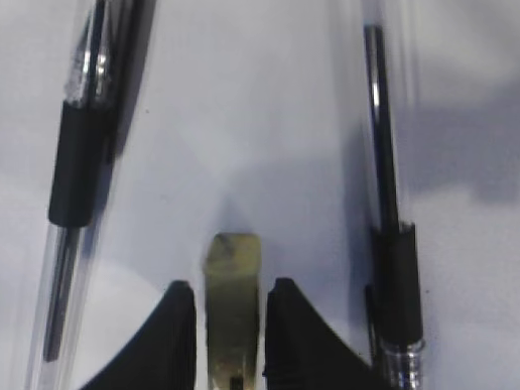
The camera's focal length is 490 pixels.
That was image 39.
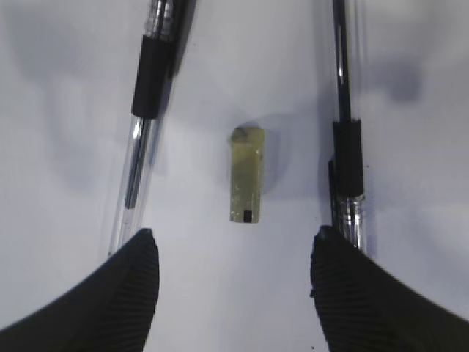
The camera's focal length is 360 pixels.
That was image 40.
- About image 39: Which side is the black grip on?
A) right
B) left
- B)
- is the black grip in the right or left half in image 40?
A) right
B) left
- A)
